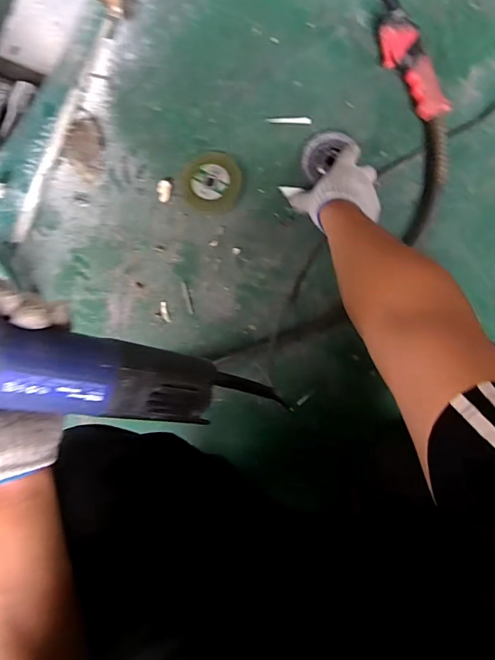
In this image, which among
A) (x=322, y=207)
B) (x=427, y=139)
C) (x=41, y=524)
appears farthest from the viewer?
(x=427, y=139)

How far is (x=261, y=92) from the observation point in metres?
0.735

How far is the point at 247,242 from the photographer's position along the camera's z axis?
0.744 m

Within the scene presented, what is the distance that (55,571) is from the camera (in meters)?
0.310

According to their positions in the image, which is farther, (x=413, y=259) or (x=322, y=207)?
(x=322, y=207)

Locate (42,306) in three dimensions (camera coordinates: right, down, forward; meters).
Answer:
(-0.133, -0.015, 0.288)

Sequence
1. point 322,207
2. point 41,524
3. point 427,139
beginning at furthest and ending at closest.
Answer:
point 427,139
point 322,207
point 41,524

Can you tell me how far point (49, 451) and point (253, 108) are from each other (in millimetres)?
640

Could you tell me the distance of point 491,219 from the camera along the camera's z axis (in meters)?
0.696

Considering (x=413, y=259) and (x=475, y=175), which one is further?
(x=475, y=175)

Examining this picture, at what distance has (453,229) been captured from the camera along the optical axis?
0.685 meters

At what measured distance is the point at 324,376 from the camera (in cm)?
73.1

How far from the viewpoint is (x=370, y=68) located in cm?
71.0

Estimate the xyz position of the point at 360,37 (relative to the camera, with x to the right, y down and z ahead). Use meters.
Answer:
(0.178, -0.460, 0.705)

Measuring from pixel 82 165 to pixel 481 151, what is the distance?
0.653 m

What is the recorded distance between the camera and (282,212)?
735 mm

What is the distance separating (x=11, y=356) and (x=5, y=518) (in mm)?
109

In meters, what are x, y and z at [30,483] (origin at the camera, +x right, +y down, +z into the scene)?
(-0.146, 0.103, 0.297)

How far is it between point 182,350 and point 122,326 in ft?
0.371

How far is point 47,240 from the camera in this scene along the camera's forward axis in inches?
30.57

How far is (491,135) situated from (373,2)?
275mm

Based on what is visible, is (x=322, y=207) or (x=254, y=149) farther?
(x=254, y=149)

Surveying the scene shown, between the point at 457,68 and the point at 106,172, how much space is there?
0.593 m
